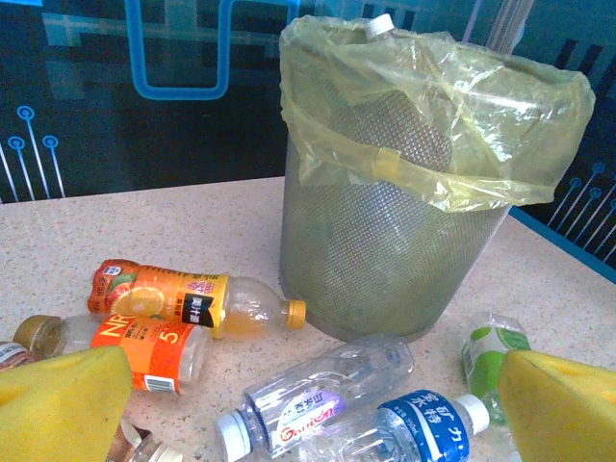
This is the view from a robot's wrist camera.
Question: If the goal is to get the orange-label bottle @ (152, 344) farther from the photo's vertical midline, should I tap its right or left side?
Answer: Right.

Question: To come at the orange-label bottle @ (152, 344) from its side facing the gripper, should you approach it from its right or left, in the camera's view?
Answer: Right.

